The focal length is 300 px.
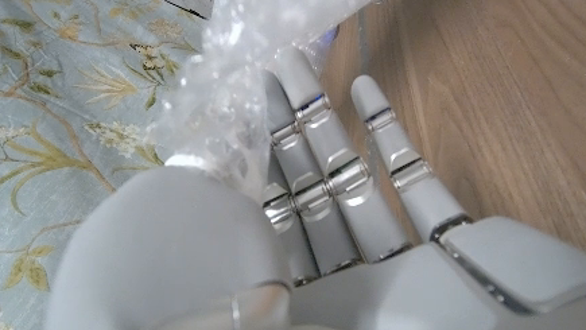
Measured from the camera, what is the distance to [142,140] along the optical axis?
0.55m

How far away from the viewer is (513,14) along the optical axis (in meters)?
0.23

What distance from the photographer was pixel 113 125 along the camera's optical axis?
54.4 centimetres

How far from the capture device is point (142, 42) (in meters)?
0.71

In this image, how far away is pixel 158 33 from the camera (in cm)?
74.9

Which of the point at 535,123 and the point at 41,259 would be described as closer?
the point at 535,123

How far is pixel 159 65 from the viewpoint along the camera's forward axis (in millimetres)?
686

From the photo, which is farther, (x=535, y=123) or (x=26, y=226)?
(x=26, y=226)

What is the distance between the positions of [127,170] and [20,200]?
13.4cm

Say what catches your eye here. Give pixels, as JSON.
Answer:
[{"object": "sheet", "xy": [248, 53]}]

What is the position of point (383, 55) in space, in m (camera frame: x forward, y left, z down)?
(0.427, -0.127, -0.139)

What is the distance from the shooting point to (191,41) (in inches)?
30.78

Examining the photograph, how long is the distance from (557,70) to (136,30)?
2.554 feet

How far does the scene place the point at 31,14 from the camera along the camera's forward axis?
624mm

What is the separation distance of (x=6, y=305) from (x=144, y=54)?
1.670 ft

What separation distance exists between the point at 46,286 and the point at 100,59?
43.3cm

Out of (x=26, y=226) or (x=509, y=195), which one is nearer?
(x=509, y=195)

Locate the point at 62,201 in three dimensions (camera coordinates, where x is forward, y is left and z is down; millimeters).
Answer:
(412, 304, 46)
